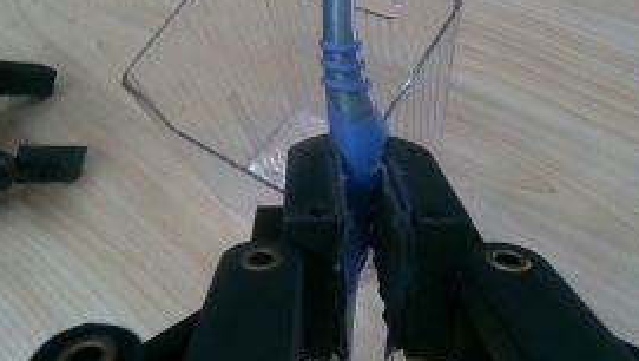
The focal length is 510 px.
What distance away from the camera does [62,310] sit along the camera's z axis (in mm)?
275

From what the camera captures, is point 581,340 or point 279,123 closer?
point 581,340

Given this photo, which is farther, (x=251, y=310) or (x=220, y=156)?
(x=220, y=156)

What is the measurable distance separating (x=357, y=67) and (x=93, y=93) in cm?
32.0

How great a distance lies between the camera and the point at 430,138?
22.8 cm

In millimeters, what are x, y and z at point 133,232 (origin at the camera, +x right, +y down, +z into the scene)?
(-107, 30, 293)

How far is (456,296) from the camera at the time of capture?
79 mm

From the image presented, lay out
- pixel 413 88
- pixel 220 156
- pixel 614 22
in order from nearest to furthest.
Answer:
pixel 413 88
pixel 220 156
pixel 614 22

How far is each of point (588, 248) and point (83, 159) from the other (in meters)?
0.29

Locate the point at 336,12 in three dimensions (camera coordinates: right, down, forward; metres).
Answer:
(0.003, -0.031, 0.094)

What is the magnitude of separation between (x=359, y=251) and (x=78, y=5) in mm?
410

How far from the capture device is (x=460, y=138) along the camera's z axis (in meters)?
0.29

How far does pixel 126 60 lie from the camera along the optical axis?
37.5 cm

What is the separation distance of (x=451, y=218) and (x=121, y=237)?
0.25 metres

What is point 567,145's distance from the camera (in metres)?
0.27

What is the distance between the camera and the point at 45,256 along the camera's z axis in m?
0.29

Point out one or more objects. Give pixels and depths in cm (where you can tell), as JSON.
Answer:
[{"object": "toothbrush", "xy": [340, 17], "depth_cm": 9.4}, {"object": "clear plastic box", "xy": [206, 53]}]

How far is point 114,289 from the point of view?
0.907 feet
